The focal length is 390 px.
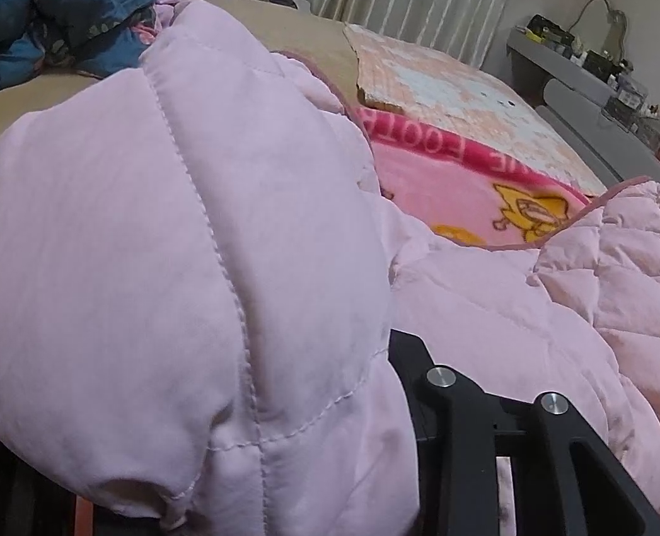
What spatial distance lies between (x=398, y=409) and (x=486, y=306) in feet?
0.318

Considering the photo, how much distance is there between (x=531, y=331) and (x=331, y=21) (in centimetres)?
150.7

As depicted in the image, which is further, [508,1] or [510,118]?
[508,1]

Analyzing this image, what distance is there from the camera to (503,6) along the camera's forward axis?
82.06 inches

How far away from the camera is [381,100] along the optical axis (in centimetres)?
71.3

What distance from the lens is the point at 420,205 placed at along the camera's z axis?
0.496 meters

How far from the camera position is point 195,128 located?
0.186ft

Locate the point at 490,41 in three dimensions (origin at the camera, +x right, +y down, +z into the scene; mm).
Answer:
(1204, -1561, 2270)

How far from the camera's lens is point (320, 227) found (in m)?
0.065

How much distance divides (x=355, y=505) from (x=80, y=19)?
0.720 metres

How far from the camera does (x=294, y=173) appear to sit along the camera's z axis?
0.212 ft

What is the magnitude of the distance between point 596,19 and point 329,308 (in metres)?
3.093

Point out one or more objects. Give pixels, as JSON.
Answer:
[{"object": "pink quilted jacket", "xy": [610, 288]}]

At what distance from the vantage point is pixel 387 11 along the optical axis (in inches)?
84.85

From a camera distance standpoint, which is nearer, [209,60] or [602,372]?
[209,60]

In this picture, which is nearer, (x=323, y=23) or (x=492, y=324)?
(x=492, y=324)

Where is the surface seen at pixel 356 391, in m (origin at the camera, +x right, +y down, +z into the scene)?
(0.005, 0.022, 0.066)

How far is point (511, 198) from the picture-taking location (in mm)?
595
